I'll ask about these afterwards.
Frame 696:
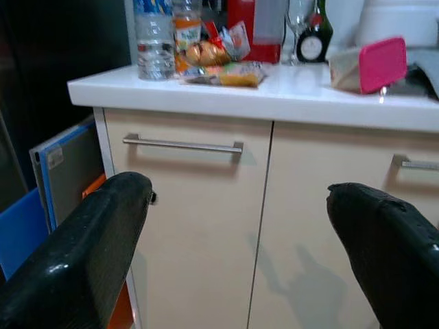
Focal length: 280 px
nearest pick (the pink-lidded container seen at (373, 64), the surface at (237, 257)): The pink-lidded container seen at (373, 64).
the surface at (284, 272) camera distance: 55.6 cm.
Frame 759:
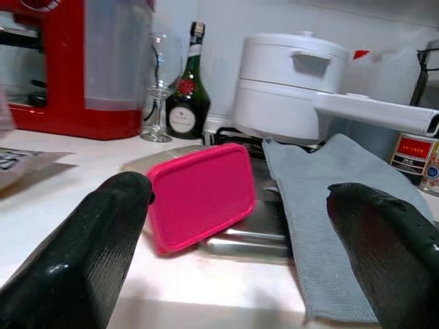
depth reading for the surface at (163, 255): 20.3 cm.
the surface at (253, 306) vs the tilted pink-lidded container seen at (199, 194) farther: The tilted pink-lidded container seen at (199, 194).
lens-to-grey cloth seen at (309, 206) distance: 23.3 cm.
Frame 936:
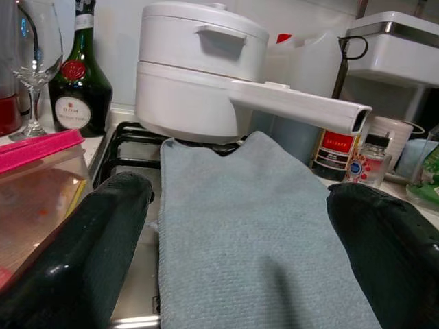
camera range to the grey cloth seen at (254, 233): 17.2 cm.
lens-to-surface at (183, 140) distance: 39.1 cm.
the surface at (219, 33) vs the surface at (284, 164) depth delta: 6.0 cm.
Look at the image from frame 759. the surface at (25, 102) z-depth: 49.9 cm.
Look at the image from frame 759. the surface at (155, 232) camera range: 19.1 cm.
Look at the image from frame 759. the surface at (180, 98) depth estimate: 57.7 cm.
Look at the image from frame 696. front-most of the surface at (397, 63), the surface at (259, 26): The surface at (397, 63).
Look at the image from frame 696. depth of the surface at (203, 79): 43.8 cm.
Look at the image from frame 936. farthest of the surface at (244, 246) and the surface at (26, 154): The surface at (244, 246).
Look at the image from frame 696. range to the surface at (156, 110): 43.9 cm.
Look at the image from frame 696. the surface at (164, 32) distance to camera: 46.3 cm.
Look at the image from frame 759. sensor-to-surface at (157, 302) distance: 16.9 cm.
